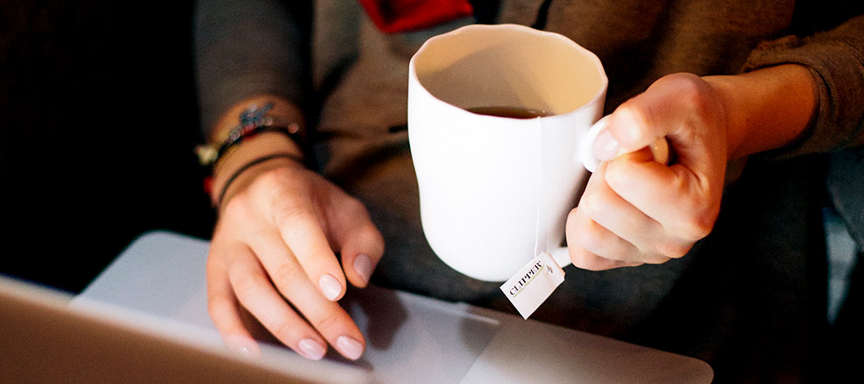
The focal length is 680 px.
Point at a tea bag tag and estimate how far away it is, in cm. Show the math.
Pixel: (533, 284)
Edges: (513, 304), (555, 261)
Size in the image = sqrt((555 - 513)**2 + (304 - 261)**2) = 60 px
True size ~ 2.4 cm
Depth = focal length * true size / size in the image = 680 * 2.4 / 60 = 27.2 cm
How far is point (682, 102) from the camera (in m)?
0.25
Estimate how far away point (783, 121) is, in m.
0.31
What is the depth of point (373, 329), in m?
0.34
